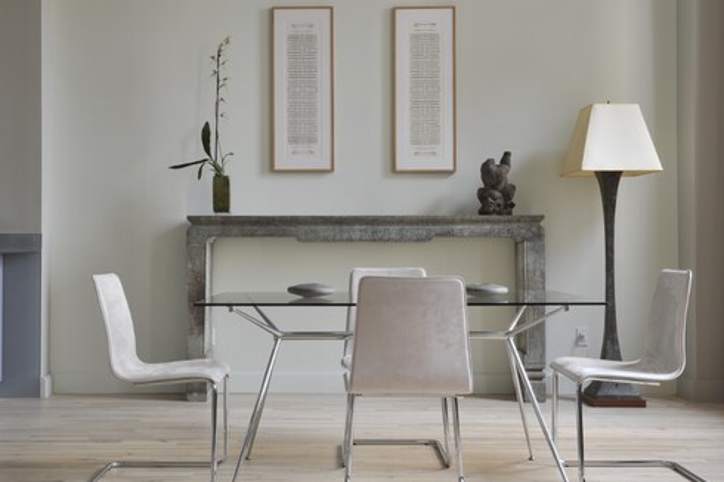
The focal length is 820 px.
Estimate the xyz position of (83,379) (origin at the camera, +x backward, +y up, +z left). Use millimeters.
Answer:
(-4853, -827, 1666)

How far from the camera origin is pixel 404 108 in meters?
4.93

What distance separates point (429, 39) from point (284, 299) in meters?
2.33

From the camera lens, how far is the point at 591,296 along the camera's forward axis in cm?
500

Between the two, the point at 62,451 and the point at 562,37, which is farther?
the point at 562,37

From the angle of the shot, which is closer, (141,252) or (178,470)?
(178,470)

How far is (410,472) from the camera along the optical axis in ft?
10.6

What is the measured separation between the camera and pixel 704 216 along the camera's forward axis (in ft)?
15.6

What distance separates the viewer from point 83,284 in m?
4.87

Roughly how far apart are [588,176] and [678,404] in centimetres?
137

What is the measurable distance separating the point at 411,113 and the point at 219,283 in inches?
60.5

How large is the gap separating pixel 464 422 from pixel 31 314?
2.51m

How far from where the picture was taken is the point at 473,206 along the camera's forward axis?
4943mm

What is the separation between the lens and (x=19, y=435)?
3.77 meters

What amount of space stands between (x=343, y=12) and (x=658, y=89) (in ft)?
6.33

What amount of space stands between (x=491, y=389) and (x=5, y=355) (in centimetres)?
284

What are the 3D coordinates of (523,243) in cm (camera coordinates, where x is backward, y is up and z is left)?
(-473, -1, -92)

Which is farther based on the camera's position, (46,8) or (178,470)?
(46,8)

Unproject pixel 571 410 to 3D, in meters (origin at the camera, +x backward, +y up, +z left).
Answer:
(-4.45, -0.90, -1.11)

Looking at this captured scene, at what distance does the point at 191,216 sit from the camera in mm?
4574

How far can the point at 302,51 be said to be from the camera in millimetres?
4907
